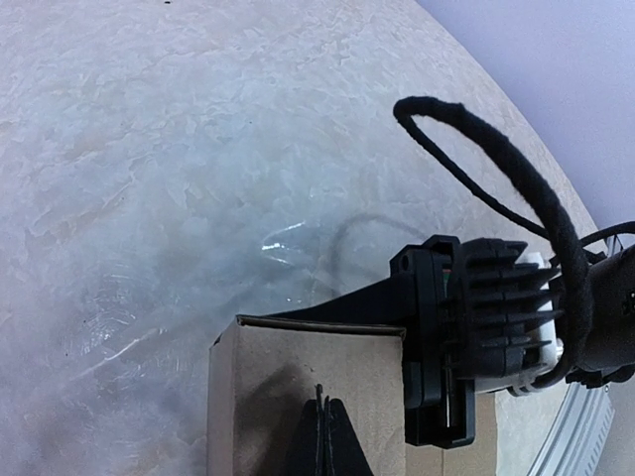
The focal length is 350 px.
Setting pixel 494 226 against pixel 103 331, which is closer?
pixel 103 331

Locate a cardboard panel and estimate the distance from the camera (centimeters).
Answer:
(268, 388), 9.5 centimeters

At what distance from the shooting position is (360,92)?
0.328 metres

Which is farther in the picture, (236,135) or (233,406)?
(236,135)

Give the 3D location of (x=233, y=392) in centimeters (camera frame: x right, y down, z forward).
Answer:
(-2.4, 4.4, 9.2)

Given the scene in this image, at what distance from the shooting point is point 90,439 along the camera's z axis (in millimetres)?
137

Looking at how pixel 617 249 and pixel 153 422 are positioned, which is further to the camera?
pixel 617 249

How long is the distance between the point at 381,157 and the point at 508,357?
247mm

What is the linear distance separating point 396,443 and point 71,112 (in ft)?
0.921

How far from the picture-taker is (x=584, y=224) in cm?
44.8

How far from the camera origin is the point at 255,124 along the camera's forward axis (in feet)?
0.855

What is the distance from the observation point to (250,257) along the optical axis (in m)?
0.217

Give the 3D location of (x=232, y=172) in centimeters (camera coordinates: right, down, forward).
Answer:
(-6.0, -4.6, 23.6)

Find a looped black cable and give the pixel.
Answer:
[496,150]

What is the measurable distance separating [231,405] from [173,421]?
101 mm

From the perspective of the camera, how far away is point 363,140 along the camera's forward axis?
301 mm

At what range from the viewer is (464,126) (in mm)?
78

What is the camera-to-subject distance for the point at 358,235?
0.257 metres

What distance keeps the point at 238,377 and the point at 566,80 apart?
0.657 meters
